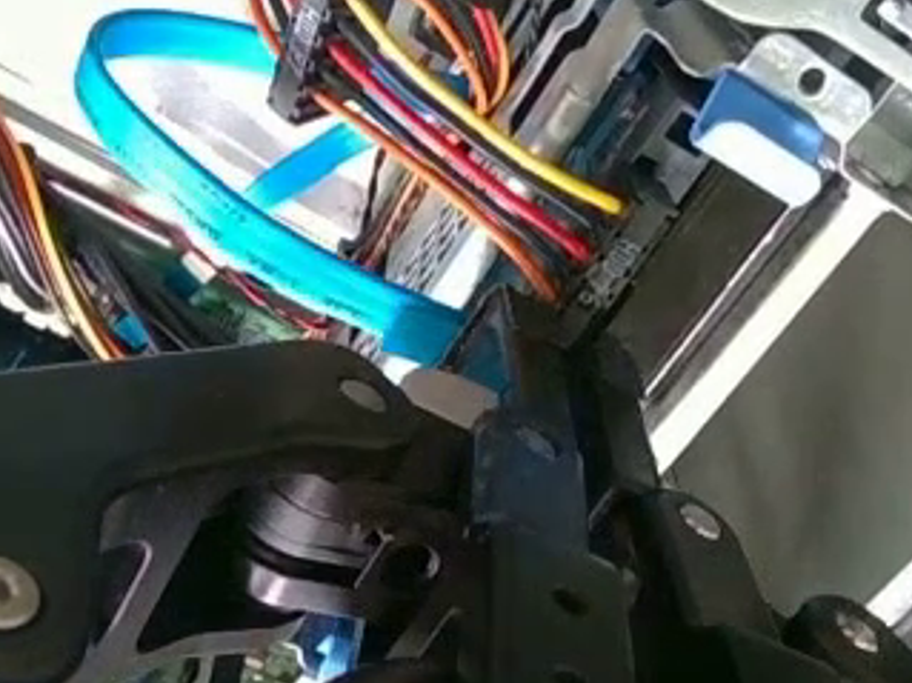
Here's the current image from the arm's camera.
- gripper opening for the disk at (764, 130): 1.0 centimetres
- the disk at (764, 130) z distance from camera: 13.7 centimetres
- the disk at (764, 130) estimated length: 1.8 centimetres
